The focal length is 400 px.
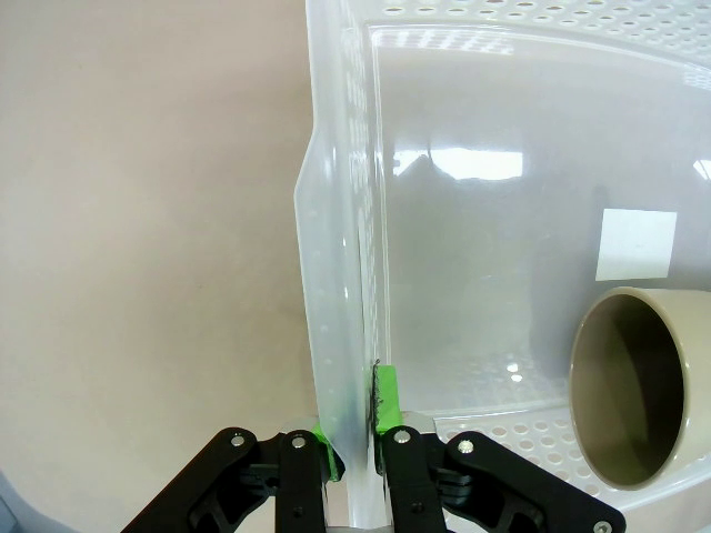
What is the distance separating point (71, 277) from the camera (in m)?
0.206

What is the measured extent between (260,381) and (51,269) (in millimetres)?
155

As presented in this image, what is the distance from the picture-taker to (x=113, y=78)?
16.6 cm

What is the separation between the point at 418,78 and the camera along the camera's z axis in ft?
0.483

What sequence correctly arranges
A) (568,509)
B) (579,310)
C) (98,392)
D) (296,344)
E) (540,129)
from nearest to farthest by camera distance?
(568,509)
(540,129)
(579,310)
(296,344)
(98,392)

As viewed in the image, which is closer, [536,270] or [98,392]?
[536,270]

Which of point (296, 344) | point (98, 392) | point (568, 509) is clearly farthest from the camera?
point (98, 392)

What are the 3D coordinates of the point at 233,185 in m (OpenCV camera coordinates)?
(-0.056, -0.040, 0.179)

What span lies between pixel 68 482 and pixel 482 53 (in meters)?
0.470

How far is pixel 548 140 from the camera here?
0.504ft

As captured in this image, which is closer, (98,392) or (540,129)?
(540,129)

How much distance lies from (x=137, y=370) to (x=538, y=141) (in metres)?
0.254

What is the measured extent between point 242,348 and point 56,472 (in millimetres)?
296

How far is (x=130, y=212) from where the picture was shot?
0.618 feet

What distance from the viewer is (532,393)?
7.41 inches

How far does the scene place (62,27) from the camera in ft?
0.512

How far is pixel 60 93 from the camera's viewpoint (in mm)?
170

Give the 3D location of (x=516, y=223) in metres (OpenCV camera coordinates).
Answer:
(0.071, -0.021, 0.167)

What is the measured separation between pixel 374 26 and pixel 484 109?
5.6 cm

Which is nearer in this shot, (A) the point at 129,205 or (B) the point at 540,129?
(B) the point at 540,129

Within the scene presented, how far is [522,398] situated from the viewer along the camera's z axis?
7.46 inches

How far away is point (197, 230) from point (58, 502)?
396 millimetres

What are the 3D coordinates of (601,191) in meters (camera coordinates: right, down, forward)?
(0.113, -0.037, 0.158)
